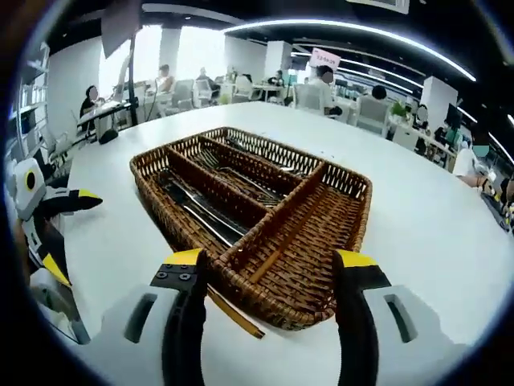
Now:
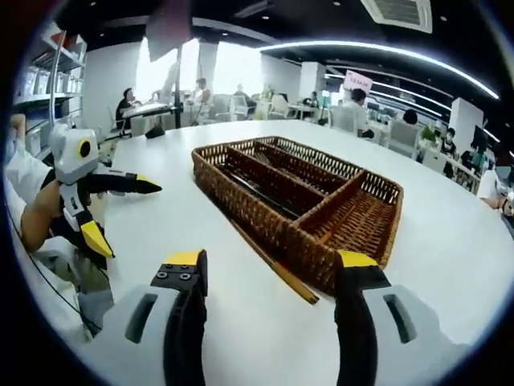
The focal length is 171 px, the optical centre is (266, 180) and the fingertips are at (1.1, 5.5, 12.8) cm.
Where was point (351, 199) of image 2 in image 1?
[308, 199]
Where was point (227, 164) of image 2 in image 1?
[169, 170]
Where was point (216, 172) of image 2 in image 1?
[147, 189]
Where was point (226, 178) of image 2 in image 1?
[156, 198]
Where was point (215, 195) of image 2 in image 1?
[153, 211]
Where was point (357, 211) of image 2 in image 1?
[316, 214]
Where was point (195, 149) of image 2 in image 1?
[133, 159]
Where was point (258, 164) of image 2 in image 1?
[196, 169]
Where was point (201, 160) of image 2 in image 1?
[137, 172]
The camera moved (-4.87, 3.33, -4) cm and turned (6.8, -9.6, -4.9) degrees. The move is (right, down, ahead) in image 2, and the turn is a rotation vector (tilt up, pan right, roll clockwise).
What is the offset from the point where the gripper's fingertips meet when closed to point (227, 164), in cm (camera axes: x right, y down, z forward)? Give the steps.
In image 1: (169, 170)
Lens distortion: too large to triangulate
Depth by eye ~ 36.3 cm
Right of the camera = (x - centre x) * depth / focal length = (227 - 266) * 36.3 / 171 = -8.3 cm
Down from the camera = (y - centre y) * depth / focal length = (164 - 180) * 36.3 / 171 = -3.4 cm
Offset = (right, down, depth) - fingertips = (-8.3, -3.4, 36.3) - (1.1, 5.5, 12.8) = (-9.4, -8.9, 23.5) cm
Between the fingers? no
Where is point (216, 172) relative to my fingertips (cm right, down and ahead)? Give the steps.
In image 1: (147, 189)
Lens distortion: too large to triangulate
Depth by eye ~ 23.9 cm
Right of the camera ~ -7.2 cm
Down from the camera ~ -1.1 cm
Offset = (right, down, depth) - fingertips = (-7.2, -1.1, 23.9) - (1.1, 5.5, 12.8) = (-8.3, -6.6, 11.1) cm
Between the fingers? no
